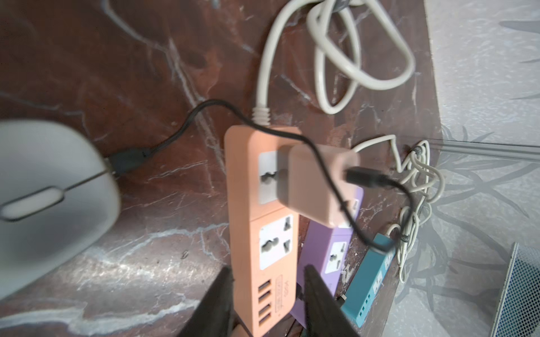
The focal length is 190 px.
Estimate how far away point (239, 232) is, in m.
0.14
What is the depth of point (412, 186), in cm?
44.6
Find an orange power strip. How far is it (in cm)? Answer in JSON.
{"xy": [263, 233], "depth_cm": 13.5}
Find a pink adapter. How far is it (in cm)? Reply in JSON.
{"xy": [319, 184], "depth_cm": 10.6}
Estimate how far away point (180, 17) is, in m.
0.10
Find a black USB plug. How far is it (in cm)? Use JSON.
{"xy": [365, 176], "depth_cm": 9.3}
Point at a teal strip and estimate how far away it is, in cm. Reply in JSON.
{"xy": [368, 286], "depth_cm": 33.3}
